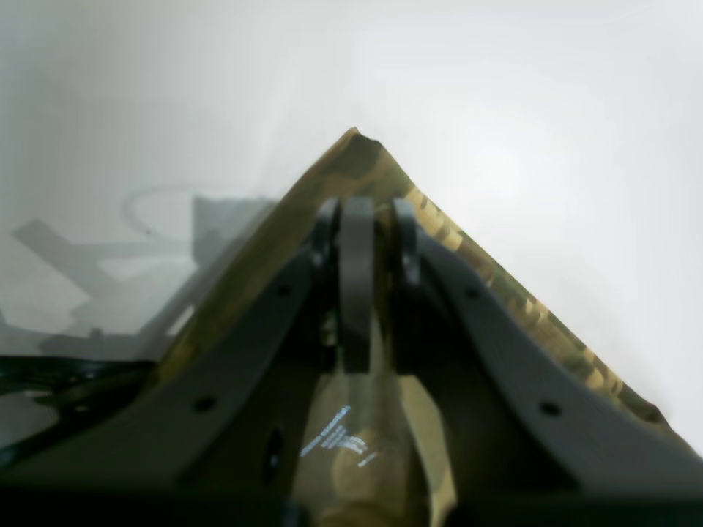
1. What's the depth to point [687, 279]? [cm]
19.0 cm
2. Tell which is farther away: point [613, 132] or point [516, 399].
Point [613, 132]
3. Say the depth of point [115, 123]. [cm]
18.1 cm
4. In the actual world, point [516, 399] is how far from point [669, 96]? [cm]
19.7 cm
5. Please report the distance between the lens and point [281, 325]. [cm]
7.6 cm
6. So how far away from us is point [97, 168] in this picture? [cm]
18.5 cm
